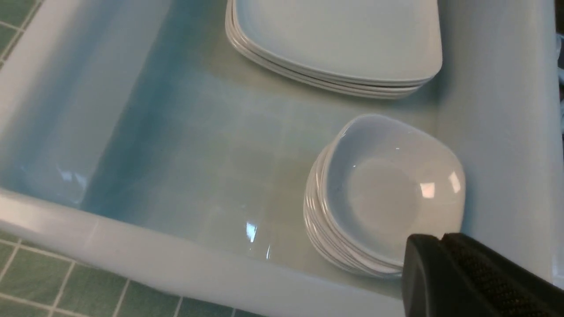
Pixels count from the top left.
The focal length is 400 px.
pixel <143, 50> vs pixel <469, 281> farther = pixel <143, 50>
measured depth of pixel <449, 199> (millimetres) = 344
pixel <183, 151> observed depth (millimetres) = 395
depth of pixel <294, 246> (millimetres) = 384
